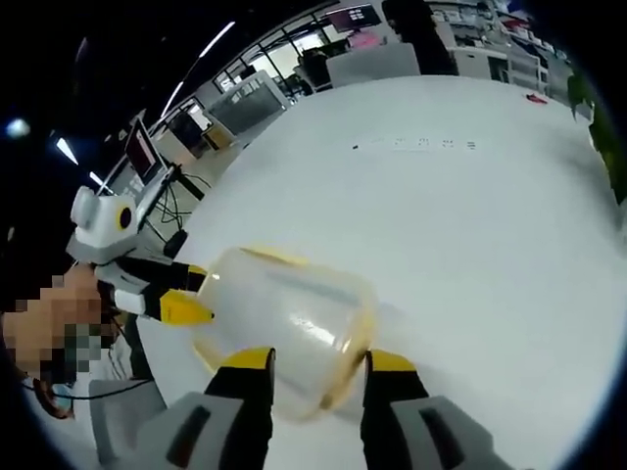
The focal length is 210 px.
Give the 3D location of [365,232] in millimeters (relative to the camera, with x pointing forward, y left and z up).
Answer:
(237, -60, 20)

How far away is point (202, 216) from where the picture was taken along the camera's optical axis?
51.1cm

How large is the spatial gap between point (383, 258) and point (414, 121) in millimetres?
316

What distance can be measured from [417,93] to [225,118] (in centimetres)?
105.0

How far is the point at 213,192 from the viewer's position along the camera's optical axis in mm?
576

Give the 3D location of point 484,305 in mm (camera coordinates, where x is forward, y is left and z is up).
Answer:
(133, -152, -50)

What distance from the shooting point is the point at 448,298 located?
15.6 cm

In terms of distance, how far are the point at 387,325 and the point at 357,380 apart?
5.7 centimetres

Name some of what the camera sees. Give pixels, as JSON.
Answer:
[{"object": "container", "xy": [284, 313]}]

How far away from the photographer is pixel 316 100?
0.691 meters

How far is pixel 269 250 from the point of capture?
297mm

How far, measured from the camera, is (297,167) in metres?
0.396

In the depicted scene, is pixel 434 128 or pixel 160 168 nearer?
pixel 434 128

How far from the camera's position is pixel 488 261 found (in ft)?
0.488

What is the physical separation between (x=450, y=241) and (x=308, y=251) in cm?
17.0

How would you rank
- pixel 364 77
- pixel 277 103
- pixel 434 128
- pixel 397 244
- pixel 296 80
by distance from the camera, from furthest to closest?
pixel 296 80, pixel 277 103, pixel 364 77, pixel 434 128, pixel 397 244

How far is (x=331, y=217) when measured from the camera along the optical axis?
275 mm

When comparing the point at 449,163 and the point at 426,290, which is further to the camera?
the point at 449,163
